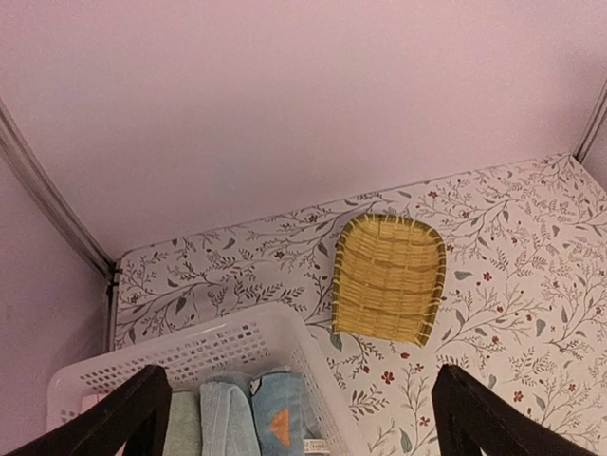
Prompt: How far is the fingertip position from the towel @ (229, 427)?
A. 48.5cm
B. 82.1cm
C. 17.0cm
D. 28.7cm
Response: D

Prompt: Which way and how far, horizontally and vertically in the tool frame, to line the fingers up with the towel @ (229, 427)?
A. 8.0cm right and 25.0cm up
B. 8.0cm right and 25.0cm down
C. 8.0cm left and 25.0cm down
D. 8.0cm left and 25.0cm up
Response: C

